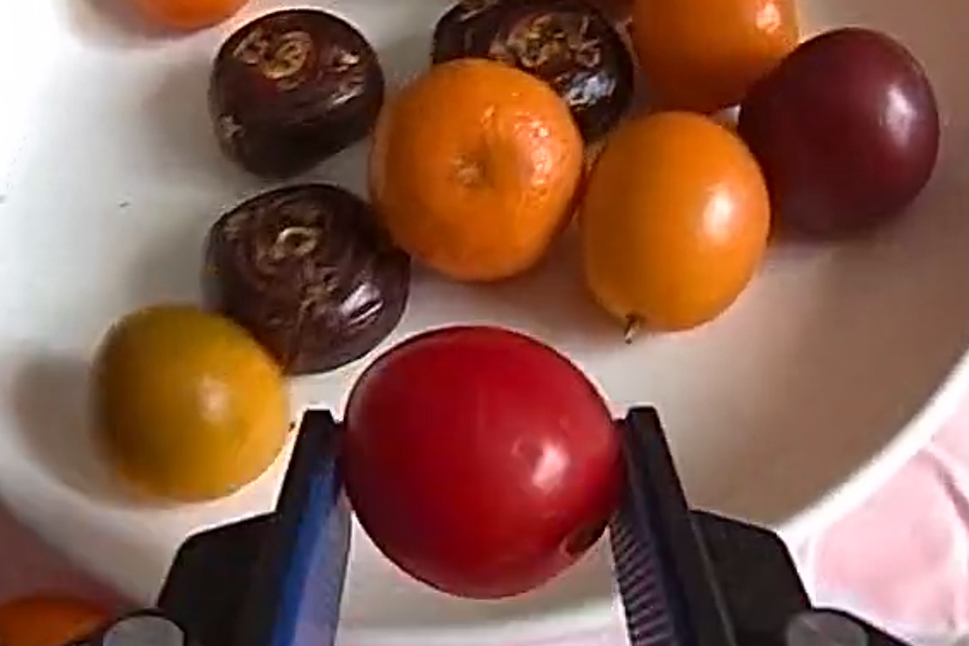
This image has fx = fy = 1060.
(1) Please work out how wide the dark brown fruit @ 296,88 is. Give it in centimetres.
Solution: 3.9 cm
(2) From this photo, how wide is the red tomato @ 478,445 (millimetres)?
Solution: 29 mm
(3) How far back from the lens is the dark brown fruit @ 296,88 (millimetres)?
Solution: 228 mm
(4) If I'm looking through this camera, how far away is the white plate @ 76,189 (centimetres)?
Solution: 24.3 cm
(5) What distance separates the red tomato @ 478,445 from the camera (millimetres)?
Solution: 105 mm
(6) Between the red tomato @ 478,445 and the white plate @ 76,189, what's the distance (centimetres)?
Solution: 17.2 cm
